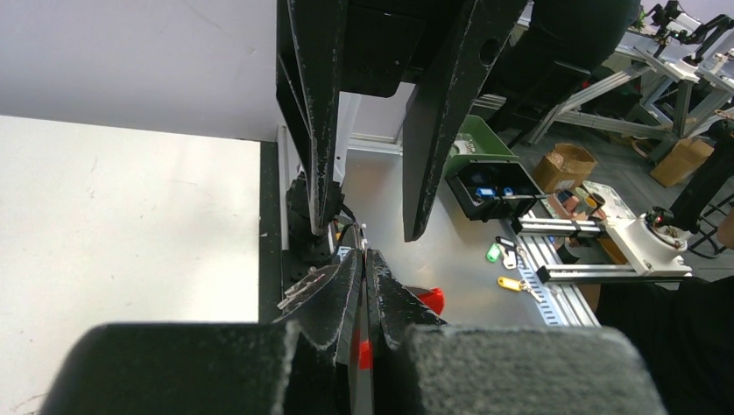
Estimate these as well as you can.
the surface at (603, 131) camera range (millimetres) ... 3410
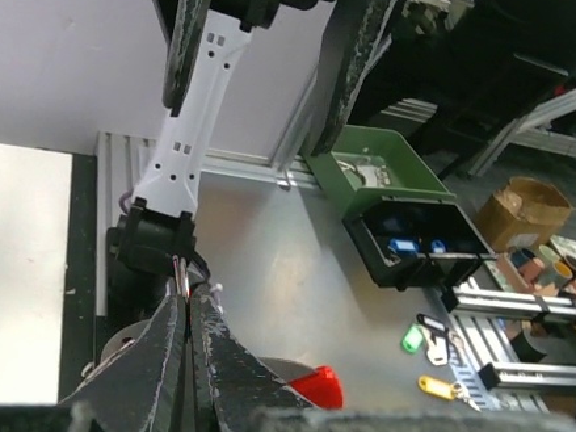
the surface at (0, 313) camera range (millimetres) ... 558
